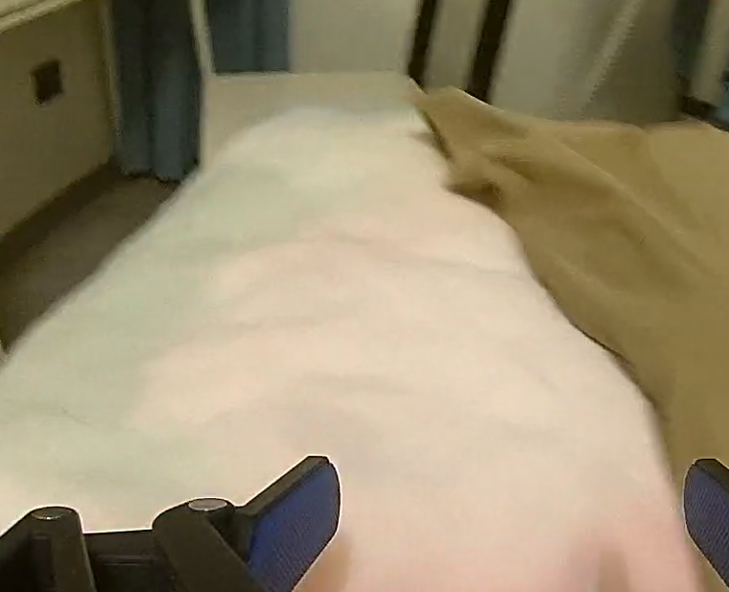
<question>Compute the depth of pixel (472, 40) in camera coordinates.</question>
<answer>Roughly 98.9 cm</answer>
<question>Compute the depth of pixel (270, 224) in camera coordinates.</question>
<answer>Roughly 38.3 cm</answer>
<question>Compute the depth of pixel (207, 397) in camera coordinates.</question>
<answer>Roughly 28.0 cm</answer>
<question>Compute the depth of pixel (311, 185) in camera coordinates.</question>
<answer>Roughly 41.2 cm</answer>
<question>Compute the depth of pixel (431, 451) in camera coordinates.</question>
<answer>Roughly 26.2 cm</answer>
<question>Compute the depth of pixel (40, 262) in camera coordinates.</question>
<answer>Roughly 156.7 cm</answer>
